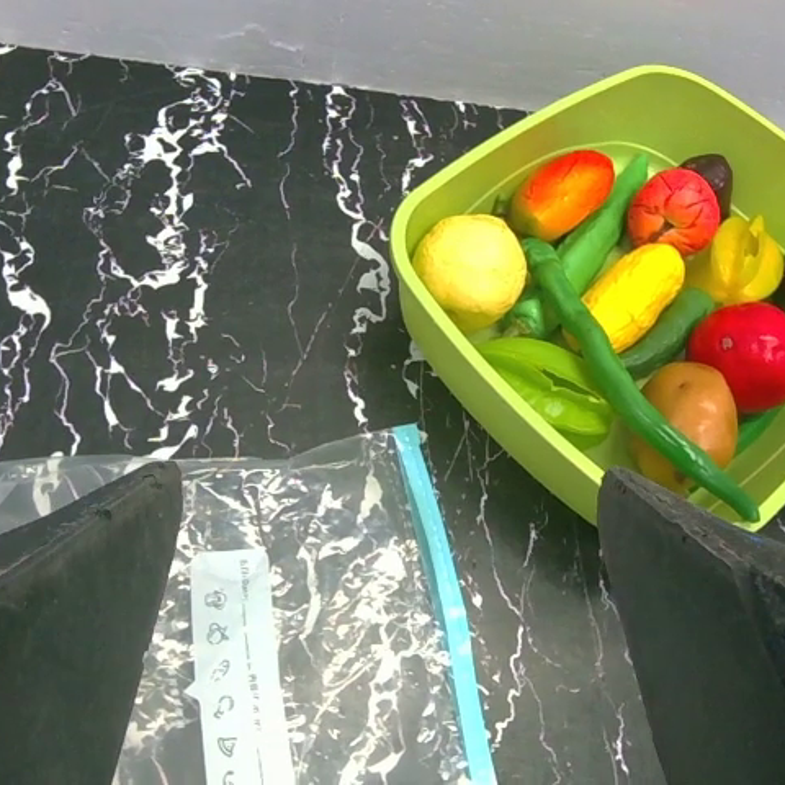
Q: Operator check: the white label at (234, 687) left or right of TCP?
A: Left.
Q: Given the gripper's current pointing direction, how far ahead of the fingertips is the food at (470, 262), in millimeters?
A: 255 mm.
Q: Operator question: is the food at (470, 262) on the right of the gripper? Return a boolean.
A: True
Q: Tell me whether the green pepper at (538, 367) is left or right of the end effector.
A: Right.
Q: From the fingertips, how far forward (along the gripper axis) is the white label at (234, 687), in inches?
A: 0.9 in.
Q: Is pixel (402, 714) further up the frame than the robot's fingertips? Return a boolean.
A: False.
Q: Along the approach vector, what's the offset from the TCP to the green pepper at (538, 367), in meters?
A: 0.206 m.
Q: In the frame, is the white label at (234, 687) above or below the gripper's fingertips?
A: Below.
